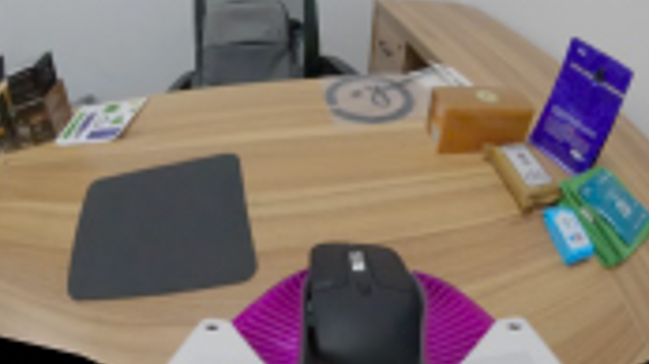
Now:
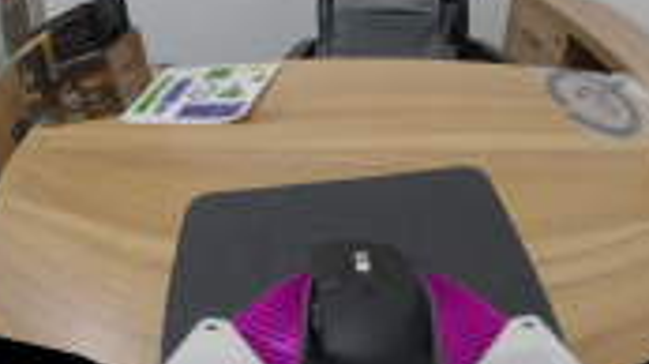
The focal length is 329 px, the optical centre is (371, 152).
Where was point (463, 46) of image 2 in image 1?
[313, 63]
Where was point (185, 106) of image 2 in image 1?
[91, 132]
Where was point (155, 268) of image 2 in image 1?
[71, 218]
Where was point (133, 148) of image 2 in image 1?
[62, 160]
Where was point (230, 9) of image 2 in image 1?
[139, 43]
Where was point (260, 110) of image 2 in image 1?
[130, 131]
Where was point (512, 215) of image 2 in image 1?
[246, 179]
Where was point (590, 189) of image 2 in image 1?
[317, 161]
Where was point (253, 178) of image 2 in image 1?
[119, 169]
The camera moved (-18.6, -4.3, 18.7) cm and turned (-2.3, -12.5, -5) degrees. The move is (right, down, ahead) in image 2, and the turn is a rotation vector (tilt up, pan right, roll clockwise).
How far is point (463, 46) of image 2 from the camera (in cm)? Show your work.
In image 1: (313, 63)
Lens distortion: too large to triangulate
Estimated depth ≈ 88.0 cm
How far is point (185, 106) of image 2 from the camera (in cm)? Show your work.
In image 1: (91, 132)
Lens distortion: too large to triangulate
Estimated depth ≈ 36.0 cm
